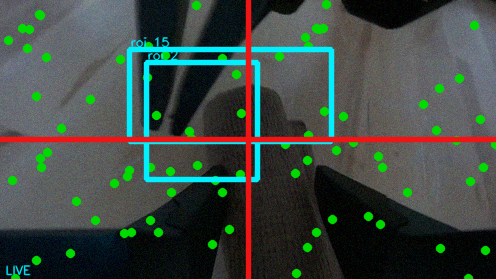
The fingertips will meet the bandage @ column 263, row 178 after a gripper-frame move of 0.1 inches left, 0.1 inches up and 0.2 inches back.
